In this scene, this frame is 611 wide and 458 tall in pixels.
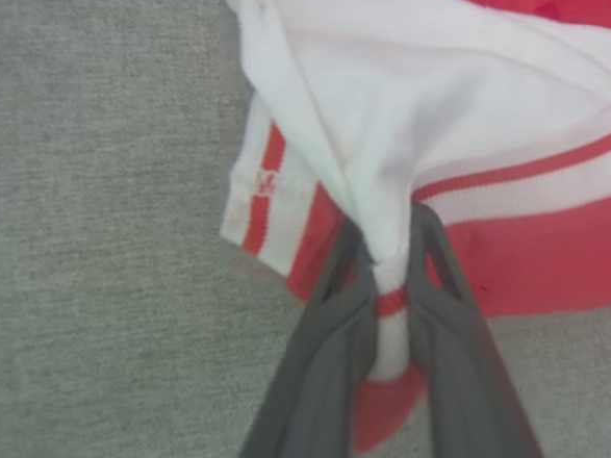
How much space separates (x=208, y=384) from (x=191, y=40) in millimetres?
94

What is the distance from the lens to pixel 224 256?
0.482 feet

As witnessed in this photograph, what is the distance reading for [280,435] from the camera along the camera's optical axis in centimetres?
6.6

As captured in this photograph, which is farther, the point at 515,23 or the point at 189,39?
the point at 189,39

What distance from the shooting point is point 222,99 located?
0.149 m

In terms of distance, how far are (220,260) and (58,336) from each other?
0.140ft

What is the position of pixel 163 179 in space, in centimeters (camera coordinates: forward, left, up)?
(14.8, 3.7, 1.4)

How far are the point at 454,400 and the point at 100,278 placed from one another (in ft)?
0.351

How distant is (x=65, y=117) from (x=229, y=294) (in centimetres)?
6.4

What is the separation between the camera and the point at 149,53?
0.490 ft

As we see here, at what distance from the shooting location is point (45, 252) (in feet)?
0.480

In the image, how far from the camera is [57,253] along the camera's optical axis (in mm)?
146

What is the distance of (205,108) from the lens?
0.149 m

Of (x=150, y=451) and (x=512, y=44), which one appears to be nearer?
(x=512, y=44)

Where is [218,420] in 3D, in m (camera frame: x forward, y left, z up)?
(0.146, 0.022, -0.050)

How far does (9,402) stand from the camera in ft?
0.474

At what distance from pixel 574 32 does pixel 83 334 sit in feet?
0.523

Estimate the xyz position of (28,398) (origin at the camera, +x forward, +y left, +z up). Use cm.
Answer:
(14.5, 6.7, -4.1)

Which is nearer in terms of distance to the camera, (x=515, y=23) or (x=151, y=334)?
(x=515, y=23)

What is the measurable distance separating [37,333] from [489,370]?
0.390 feet

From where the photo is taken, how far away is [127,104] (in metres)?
0.149
